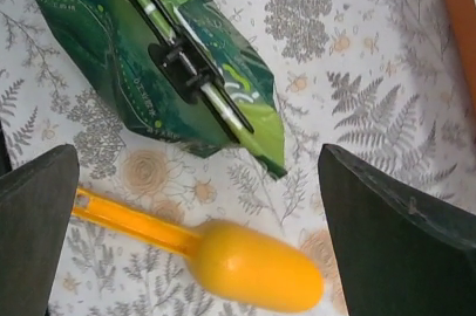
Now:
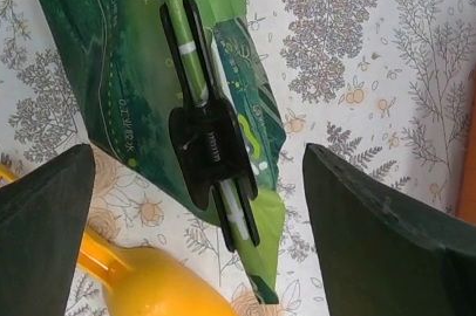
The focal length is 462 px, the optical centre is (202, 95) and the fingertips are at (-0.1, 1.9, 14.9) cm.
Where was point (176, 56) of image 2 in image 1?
[145, 18]
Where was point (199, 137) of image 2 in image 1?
[175, 58]
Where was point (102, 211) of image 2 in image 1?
[165, 202]
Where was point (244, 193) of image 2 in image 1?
[226, 94]
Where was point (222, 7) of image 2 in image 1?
out of view
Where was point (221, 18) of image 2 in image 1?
[182, 0]
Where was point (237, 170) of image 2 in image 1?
[207, 74]
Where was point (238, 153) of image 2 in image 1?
[203, 61]
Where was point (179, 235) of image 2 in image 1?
[235, 204]
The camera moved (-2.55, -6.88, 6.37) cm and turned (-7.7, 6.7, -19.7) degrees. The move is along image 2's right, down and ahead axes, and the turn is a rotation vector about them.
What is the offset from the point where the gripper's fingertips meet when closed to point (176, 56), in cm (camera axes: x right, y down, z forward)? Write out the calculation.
In image 1: (145, 18)
Lens distortion: small
Corrected for the turn = (145, 18) rotated by (7.7, -6.7, 19.7) degrees = (129, -74)
Parallax in y = -74 − 56 = -130 px
Pixels from centre = -74 − 95 = -169 px
Depth = (focal length × move down − pixels from centre × move ahead) ÷ parallax = (462 × (-6.88) − (-169) × 6.37) ÷ (-130) = (-3178.56 − (-1076.53)) ÷ (-130) = -2102.03 ÷ (-130) = 16.2 cm
Right of the camera = (x − centre x) × depth ÷ focal length = (176 − 202) × 16.2 ÷ 462 = -0.9 cm
Down from the camera = (y − centre y) × depth ÷ focal length = (56 − 95) × 16.2 ÷ 462 = -1.4 cm
Offset = (right, down, depth) − fingertips = (-0.9, -1.4, 16.2) − (-0.1, 1.9, 14.9) = (-0.8, -3.3, 1.3) cm
Between the fingers? no
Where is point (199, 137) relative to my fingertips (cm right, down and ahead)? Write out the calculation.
In image 1: (175, 58)
Lens distortion: small
Corrected for the turn = (175, 58) rotated by (7.7, -6.7, 19.7) degrees = (145, -22)
Parallax in y = -22 − 137 = -159 px
Pixels from centre = -22 − 95 = -117 px
Depth = (focal length × move down − pixels from centre × move ahead) ÷ parallax = (462 × (-6.88) − (-117) × 6.37) ÷ (-159) = (-3178.56 − (-745.29)) ÷ (-159) = -2433.27 ÷ (-159) = 15.3 cm
Right of the camera = (x − centre x) × depth ÷ focal length = (199 − 202) × 15.3 ÷ 462 = -0.1 cm
Down from the camera = (y − centre y) × depth ÷ focal length = (137 − 95) × 15.3 ÷ 462 = 1.4 cm
Offset = (right, down, depth) − fingertips = (-0.1, 1.4, 15.3) − (-0.1, 1.9, 14.9) = (0.0, -0.5, 0.4) cm
Between the fingers? maybe
